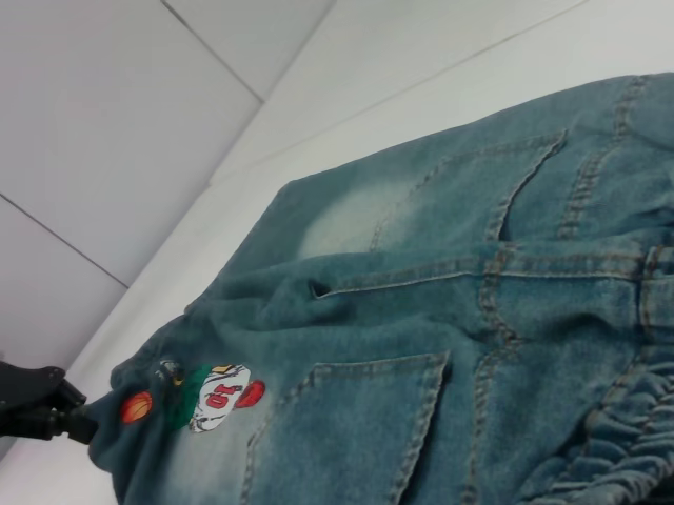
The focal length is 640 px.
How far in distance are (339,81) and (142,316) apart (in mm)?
389

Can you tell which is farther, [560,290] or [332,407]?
[332,407]

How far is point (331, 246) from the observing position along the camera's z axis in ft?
1.695

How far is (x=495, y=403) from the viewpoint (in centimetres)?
28.0

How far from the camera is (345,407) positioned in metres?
0.355

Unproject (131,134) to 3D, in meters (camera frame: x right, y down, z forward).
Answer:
(-0.310, -0.176, 0.940)

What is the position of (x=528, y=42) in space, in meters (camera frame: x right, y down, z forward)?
(0.146, -0.167, 0.507)

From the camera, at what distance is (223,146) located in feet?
3.383

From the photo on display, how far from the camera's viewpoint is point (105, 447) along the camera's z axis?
0.469 metres

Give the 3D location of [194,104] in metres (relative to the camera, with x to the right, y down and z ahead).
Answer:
(-0.233, -0.234, 1.003)

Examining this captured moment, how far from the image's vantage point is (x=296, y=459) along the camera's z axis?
1.173 feet

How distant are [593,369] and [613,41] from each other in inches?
10.06

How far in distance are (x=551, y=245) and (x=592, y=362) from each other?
65mm

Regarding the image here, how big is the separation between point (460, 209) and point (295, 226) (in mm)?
230

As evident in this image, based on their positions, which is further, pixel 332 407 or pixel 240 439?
pixel 240 439

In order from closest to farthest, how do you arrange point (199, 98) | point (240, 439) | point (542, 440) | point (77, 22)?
point (542, 440) < point (240, 439) < point (77, 22) < point (199, 98)

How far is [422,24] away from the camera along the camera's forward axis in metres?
0.737

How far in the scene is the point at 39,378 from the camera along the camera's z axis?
490 mm

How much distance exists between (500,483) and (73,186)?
791 mm

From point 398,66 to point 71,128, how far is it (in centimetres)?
47.6

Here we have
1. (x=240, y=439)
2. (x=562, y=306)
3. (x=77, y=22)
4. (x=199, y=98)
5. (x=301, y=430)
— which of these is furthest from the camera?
(x=199, y=98)

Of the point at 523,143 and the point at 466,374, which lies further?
the point at 523,143

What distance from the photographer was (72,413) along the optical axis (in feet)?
1.570
